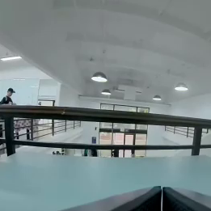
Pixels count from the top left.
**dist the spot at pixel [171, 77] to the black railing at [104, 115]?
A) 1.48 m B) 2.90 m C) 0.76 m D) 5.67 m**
D

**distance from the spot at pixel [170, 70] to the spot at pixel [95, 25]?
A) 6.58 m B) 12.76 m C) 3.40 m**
C

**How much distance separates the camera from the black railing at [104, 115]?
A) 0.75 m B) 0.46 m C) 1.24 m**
A

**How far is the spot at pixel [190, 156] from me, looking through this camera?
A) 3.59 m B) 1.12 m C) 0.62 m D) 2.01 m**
C

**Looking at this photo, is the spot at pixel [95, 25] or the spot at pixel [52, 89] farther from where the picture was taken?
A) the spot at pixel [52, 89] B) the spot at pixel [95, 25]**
A

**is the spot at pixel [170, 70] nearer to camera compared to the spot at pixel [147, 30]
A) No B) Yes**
A

